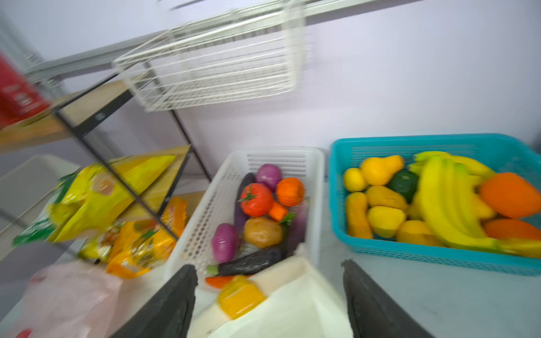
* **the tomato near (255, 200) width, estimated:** 7.5 cm.
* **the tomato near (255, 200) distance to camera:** 42.2 cm.
